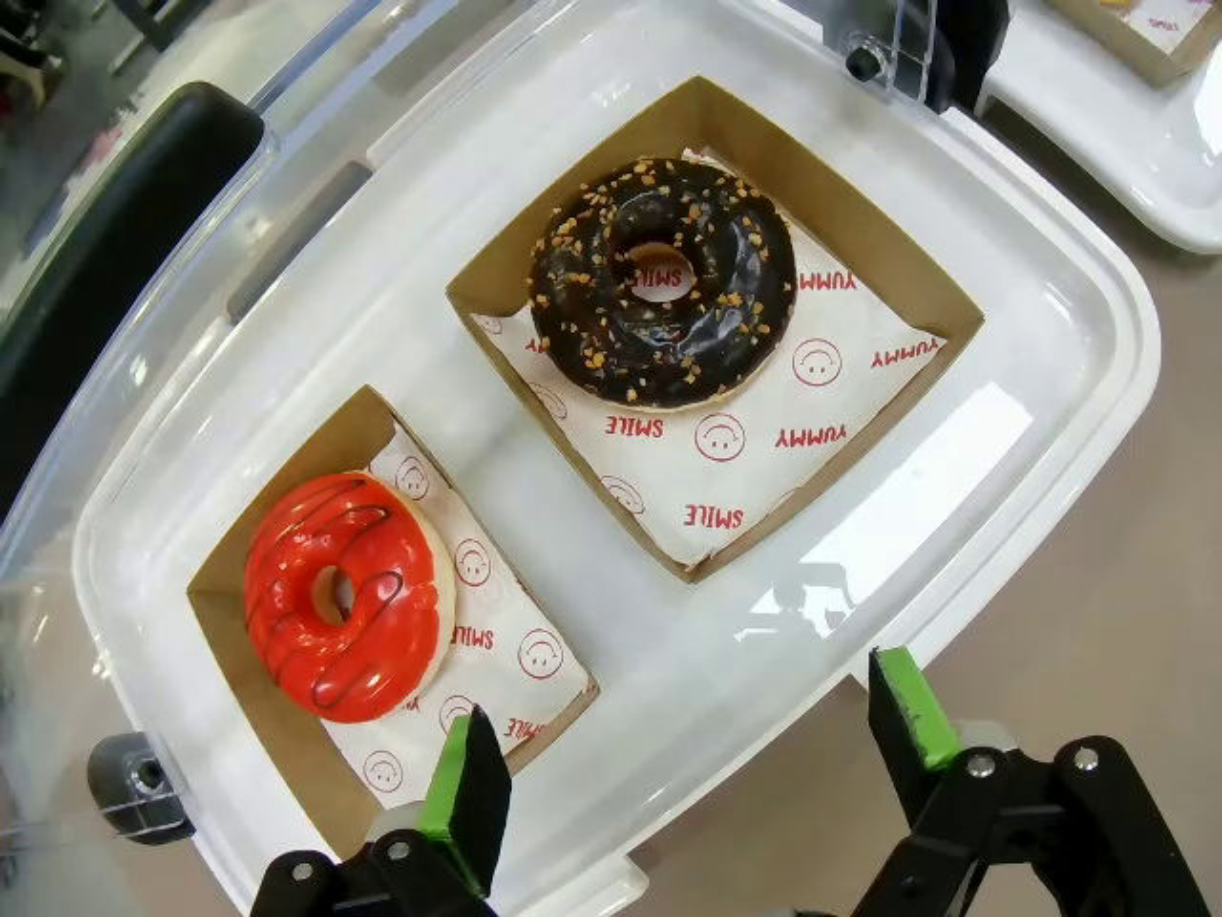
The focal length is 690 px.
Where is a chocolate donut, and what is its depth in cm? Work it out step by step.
Location: (638, 352)
Opposite edges: (527, 283), (795, 283)
Apparent size = 795 − 527 = 268 px
Actual size ≈ 9.0 cm
Depth = focal length × actual size ÷ apparent size = 690 × 9.0 ÷ 268 = 23.2 cm
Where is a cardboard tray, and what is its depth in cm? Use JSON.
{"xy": [697, 115], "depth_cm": 23.4}
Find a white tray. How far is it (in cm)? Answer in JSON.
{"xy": [927, 526], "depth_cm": 21.8}
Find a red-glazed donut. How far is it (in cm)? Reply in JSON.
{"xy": [350, 669], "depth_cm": 22.9}
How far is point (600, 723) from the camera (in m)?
0.237
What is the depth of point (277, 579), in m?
0.236
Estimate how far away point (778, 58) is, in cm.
24.0
